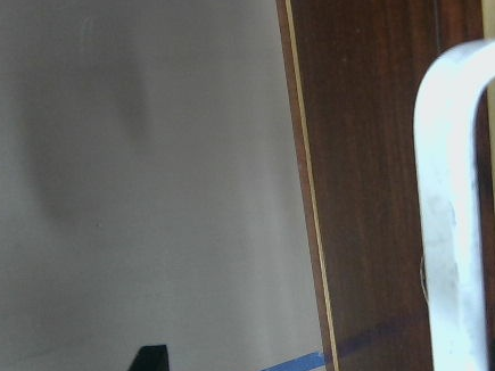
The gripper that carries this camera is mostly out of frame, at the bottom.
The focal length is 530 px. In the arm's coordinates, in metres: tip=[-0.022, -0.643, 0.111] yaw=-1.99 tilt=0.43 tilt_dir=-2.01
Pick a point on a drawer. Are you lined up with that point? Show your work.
Drawer: at (373, 174)
Where the gripper would land: (213, 255)
Error right in the image ≈ 0.048 m
Error up in the image ≈ 0.045 m
Image right, in the arm's axes = (cos(yaw), sin(yaw)) = (cos(-1.99), sin(-1.99)) = (-0.407, -0.913)
Image up, in the arm's axes = (-sin(yaw), cos(yaw)) = (0.913, -0.407)
Move = error right * image right + error up * image up = 0.048 * (-0.407, -0.913) + 0.045 * (0.913, -0.407) = (0.022, -0.062) m
Target = tip + move = (-0.022, -0.643) + (0.022, -0.062) = (0.000, -0.705) m
Distance to move = sqrt(0.022^2 + (-0.062)^2) = 0.066 m
Lined up (within 0.02 m)? 0.066 >= 0.02, so no
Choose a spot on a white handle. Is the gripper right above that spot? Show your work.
White handle: at (450, 230)
Where the gripper would land: (213, 255)
Error right in the image ≈ 0.011 m
Error up in the image ≈ 0.046 m
Image right, in the arm's axes = (cos(yaw), sin(yaw)) = (cos(-1.99), sin(-1.99)) = (-0.407, -0.913)
Image up, in the arm's axes = (-sin(yaw), cos(yaw)) = (0.913, -0.407)
Move = error right * image right + error up * image up = 0.011 * (-0.407, -0.913) + 0.046 * (0.913, -0.407) = (0.038, -0.029) m
Target = tip + move = (-0.022, -0.643) + (0.038, -0.029) = (0.016, -0.672) m
Distance to move = sqrt(0.038^2 + (-0.029)^2) = 0.048 m
Lined up (within 0.02 m)? 0.048 >= 0.02, so no
